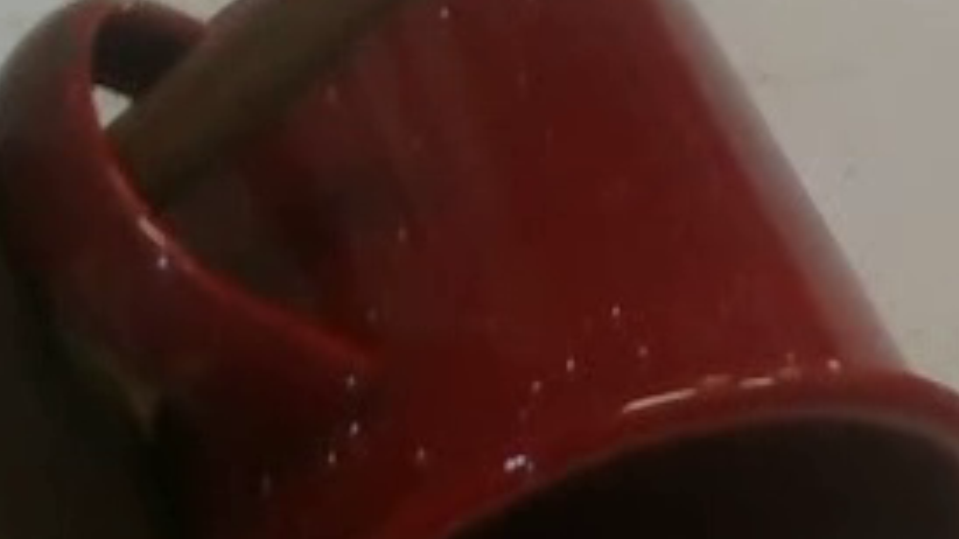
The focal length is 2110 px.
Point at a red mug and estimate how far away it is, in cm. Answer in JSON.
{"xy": [544, 432], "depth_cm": 20.9}
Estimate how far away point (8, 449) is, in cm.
21.9
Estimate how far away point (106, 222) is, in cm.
20.3
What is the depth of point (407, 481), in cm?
21.0
